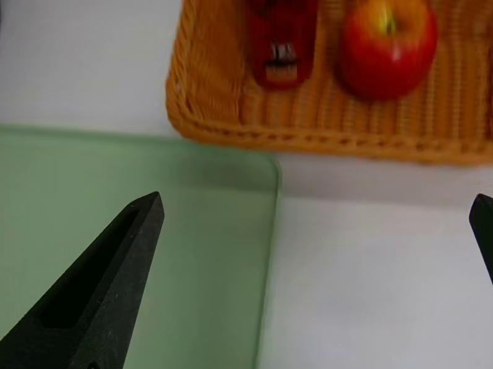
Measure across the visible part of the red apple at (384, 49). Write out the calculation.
True span: about 7.3 cm
Edge pixels: (339, 49), (435, 49)
Span in pixels = 435 - 339 = 96 px
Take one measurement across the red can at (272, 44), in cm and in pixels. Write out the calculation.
True span: about 5.0 cm
Edge pixels: (249, 44), (313, 44)
Span in pixels = 313 - 249 = 64 px
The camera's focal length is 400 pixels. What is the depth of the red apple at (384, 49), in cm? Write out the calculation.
Depth = focal length * true span / span in pixels = 400 * 7.3 / 96 = 30.4 cm
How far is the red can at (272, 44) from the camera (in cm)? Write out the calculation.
Depth = focal length * true span / span in pixels = 400 * 5.0 / 64 = 31.2 cm
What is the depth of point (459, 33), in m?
0.374
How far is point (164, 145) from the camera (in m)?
0.377
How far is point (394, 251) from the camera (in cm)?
34.3
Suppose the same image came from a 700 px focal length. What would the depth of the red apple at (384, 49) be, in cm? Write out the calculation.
Depth = focal length * true span / span in pixels = 700 * 7.3 / 96 = 53.2 cm
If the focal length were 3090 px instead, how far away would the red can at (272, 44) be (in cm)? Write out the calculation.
Depth = focal length * true span / span in pixels = 3090 * 5.0 / 64 = 241.4 cm
